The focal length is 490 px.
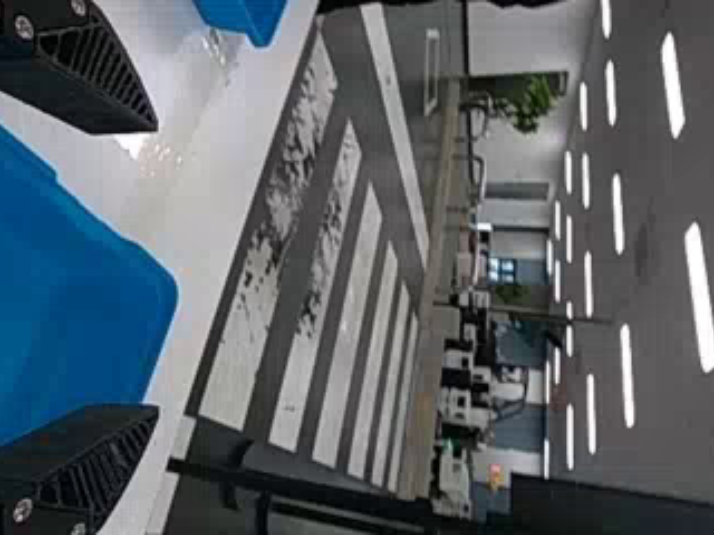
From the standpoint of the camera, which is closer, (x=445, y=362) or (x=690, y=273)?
(x=690, y=273)

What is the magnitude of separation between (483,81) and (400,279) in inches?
183.35

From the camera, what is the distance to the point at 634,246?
20.335 feet

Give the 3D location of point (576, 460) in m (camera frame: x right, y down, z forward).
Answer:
(3.914, 3.454, 8.831)

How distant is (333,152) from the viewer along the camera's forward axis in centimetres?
322.7

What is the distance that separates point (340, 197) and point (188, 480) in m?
2.071

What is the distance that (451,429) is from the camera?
9.840m

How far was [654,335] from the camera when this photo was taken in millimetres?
5410

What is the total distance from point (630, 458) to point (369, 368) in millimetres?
3763

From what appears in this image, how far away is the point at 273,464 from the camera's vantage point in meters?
2.620

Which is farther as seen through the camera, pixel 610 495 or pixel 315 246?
pixel 315 246

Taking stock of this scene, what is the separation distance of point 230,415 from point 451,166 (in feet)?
22.009

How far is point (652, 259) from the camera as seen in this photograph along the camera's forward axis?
5.649 metres

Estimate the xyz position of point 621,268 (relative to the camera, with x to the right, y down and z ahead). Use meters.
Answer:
(3.554, 0.012, 6.687)

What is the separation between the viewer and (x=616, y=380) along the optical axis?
6.822 m

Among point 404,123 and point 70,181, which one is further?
point 404,123

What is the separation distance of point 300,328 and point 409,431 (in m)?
4.687

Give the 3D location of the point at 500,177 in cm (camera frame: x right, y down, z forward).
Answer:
(290.4, -184.2, 997.9)

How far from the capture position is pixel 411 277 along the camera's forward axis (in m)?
6.271

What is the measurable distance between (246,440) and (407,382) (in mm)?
4304

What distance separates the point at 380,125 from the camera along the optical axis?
433.0 cm

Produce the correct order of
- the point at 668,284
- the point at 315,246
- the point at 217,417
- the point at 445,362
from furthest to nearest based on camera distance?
the point at 445,362
the point at 668,284
the point at 315,246
the point at 217,417

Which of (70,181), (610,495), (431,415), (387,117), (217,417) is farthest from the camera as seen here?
(431,415)
